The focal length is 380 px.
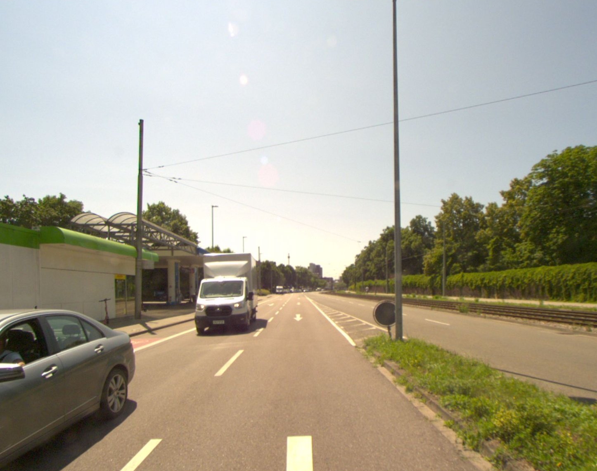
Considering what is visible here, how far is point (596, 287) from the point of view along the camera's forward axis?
26282 millimetres

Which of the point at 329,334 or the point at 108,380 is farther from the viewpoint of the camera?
the point at 329,334

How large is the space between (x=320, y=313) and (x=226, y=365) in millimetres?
15452

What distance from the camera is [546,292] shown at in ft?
104

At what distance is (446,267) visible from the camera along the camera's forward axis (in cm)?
5259

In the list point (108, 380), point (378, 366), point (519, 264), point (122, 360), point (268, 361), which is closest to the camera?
point (108, 380)

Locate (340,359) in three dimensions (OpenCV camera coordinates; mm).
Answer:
(974, 2837, 8212)

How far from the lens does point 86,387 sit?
155 inches

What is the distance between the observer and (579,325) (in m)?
14.1

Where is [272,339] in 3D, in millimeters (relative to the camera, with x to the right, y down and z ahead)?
(-877, 3547, 12365)

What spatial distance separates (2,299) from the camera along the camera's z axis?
12068 millimetres

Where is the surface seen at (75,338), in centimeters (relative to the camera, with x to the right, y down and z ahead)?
(-256, 120, 419)

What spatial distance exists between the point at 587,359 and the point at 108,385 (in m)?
9.48

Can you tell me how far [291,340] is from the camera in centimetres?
1201

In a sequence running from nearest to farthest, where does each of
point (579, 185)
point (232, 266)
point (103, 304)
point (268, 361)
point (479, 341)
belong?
point (268, 361), point (479, 341), point (232, 266), point (103, 304), point (579, 185)

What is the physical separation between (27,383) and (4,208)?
5205cm

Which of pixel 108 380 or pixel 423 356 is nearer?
pixel 108 380

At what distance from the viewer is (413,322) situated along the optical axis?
54.9ft

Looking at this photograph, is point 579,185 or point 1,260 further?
point 579,185

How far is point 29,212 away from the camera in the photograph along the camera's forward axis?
46.9 metres

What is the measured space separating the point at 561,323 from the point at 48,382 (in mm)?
17754

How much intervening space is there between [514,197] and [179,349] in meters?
51.5

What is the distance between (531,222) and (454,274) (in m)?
14.2
